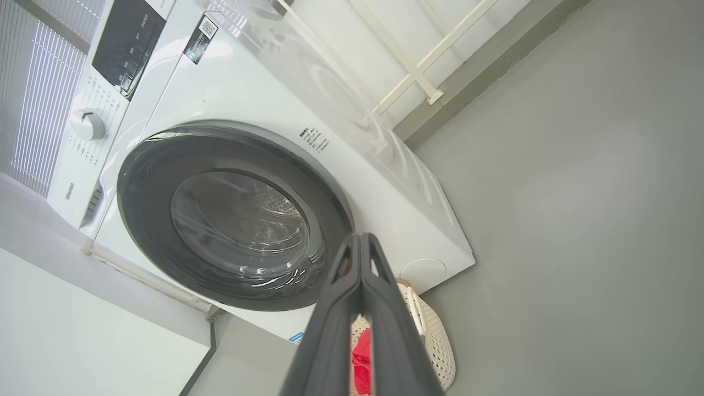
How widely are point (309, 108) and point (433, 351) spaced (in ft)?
1.62

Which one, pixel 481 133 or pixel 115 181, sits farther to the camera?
pixel 481 133

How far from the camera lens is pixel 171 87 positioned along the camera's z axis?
17.27 inches

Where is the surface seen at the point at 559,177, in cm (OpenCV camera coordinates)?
(49.3, -9.9, 62.8)

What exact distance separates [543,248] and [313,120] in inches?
20.91

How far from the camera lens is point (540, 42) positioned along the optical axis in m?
1.03

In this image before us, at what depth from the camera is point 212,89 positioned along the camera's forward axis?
1.435 feet

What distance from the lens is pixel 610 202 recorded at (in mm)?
508

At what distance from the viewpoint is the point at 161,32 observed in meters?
0.39

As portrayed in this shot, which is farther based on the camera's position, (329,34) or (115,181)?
(329,34)

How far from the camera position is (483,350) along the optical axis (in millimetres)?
532

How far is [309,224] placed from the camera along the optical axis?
564 millimetres

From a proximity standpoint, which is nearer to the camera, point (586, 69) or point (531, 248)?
point (531, 248)

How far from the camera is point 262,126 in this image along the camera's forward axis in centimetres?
46.9

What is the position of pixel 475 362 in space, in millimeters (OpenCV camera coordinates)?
(247, 283, 529)

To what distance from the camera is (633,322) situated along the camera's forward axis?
384mm

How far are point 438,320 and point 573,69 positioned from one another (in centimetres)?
86.4

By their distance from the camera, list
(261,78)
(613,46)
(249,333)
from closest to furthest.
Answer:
(261,78), (613,46), (249,333)

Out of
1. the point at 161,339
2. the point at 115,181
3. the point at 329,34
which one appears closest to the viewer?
the point at 115,181

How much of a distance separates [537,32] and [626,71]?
513 millimetres

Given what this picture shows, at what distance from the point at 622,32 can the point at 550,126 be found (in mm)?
357

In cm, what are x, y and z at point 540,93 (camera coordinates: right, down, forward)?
(61.6, -41.1, 85.7)

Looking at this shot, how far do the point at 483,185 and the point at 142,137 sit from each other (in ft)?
2.79
